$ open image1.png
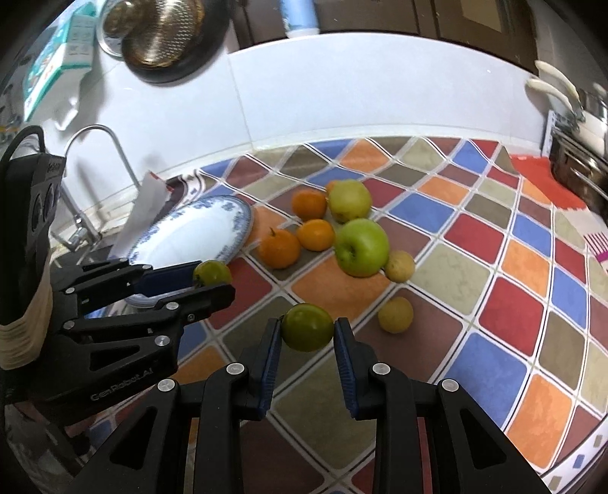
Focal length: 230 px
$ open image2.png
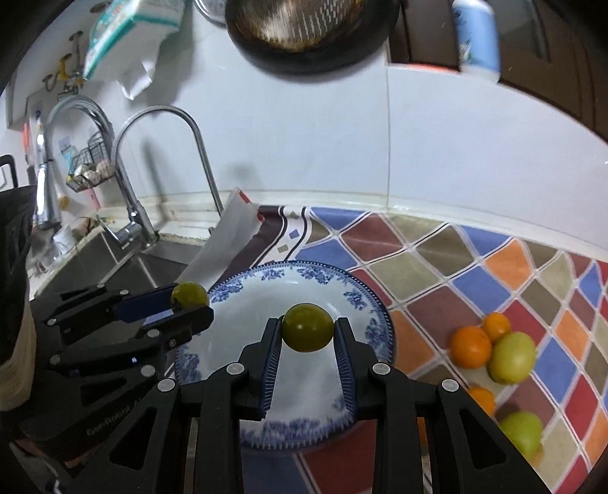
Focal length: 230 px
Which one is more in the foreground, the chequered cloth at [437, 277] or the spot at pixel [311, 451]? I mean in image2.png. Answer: spot at pixel [311, 451]
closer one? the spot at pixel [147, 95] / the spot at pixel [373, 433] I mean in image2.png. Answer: spot at pixel [373, 433]
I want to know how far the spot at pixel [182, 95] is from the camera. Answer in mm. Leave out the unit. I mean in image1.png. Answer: 312
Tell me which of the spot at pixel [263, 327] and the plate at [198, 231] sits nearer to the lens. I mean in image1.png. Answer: spot at pixel [263, 327]
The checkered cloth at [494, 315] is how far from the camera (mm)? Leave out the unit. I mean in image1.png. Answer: 152
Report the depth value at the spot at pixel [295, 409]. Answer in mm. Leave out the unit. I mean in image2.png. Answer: 162
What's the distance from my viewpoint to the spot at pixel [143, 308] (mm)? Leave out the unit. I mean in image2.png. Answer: 133
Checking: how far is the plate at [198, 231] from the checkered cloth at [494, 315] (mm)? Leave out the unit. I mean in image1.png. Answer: 367
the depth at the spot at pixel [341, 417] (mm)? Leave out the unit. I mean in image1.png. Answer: 129
